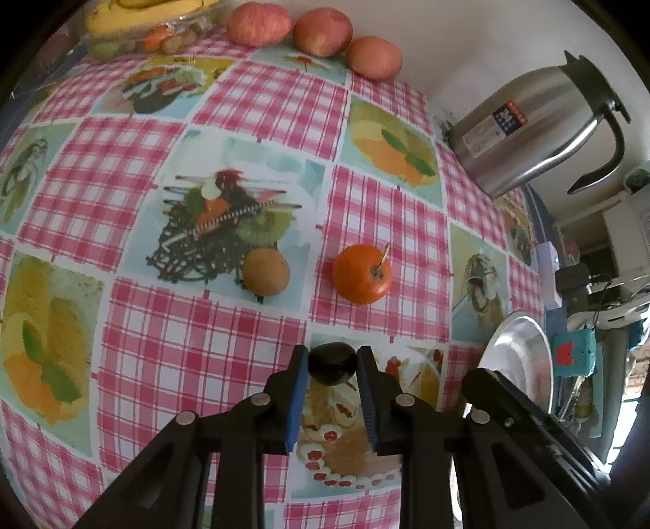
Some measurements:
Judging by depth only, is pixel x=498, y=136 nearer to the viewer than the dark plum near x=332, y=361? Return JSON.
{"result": false}
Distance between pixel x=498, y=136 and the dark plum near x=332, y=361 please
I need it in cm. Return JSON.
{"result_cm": 30.8}
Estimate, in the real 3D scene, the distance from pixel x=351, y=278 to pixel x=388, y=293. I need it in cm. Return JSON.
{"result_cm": 4.9}
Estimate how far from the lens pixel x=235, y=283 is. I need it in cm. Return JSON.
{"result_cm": 13.6}
